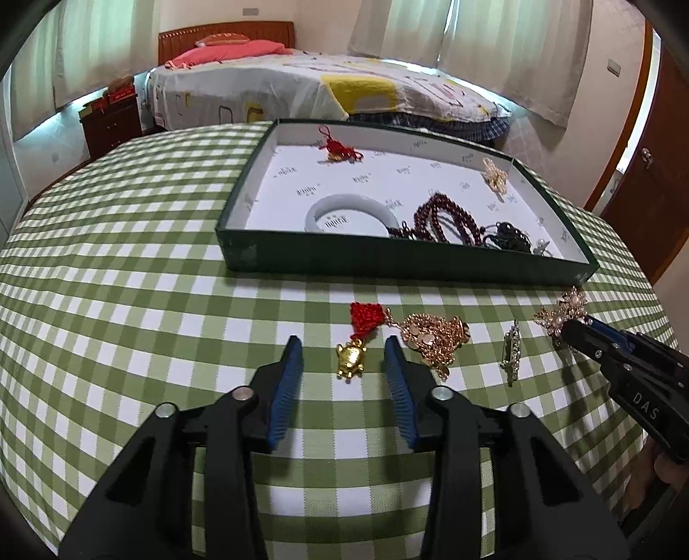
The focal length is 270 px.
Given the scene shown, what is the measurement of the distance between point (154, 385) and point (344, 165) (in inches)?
10.19

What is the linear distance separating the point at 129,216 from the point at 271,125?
0.179 meters

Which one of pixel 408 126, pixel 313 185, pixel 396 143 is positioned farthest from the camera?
pixel 408 126

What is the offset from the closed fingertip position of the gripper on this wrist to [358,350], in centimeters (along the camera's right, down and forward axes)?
(0.7, 0.2, 0.1)

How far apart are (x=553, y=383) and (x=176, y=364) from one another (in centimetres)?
23.7

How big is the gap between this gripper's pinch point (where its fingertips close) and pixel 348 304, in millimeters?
32

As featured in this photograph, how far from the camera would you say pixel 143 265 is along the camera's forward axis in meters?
0.153

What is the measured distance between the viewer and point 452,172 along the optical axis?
29.7 cm

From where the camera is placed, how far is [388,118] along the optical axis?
1.817 feet

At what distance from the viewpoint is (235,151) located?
0.277 m

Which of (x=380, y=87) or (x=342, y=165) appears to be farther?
(x=380, y=87)

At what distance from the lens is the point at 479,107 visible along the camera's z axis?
0.961 metres

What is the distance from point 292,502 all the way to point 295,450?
26mm

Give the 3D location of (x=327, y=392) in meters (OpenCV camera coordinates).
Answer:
(-0.008, 0.056, 0.120)

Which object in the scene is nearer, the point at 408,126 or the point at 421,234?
the point at 421,234

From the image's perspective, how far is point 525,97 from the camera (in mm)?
1023

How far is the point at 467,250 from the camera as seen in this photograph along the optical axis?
5.95 inches

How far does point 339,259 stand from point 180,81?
1354mm

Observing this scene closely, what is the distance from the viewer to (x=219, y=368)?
0.391 feet

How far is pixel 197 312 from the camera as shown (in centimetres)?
13.8

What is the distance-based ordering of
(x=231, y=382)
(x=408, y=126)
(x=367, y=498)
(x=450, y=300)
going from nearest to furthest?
1. (x=367, y=498)
2. (x=231, y=382)
3. (x=450, y=300)
4. (x=408, y=126)

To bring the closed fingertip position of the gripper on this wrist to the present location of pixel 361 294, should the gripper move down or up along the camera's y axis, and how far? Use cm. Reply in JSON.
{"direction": "up", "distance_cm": 2.5}

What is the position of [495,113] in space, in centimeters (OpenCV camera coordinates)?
(82.9, -90.0, 107.3)

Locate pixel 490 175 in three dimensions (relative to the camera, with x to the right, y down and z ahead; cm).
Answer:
(18.9, -13.1, 28.6)

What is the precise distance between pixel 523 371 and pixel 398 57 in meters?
2.054

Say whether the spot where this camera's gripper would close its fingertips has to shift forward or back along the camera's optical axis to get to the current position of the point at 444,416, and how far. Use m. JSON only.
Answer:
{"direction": "back", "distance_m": 0.065}

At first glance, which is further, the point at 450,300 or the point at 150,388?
the point at 450,300
